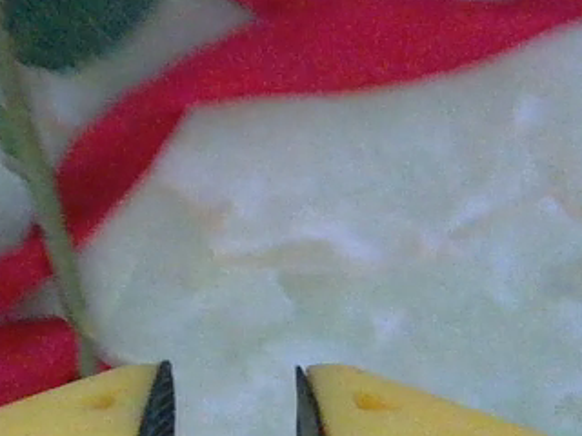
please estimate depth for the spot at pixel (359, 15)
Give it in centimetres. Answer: 12.9
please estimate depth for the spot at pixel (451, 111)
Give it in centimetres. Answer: 14.5
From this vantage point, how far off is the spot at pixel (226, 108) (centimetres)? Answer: 13.5
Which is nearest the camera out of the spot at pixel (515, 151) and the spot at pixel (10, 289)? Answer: spot at pixel (10, 289)
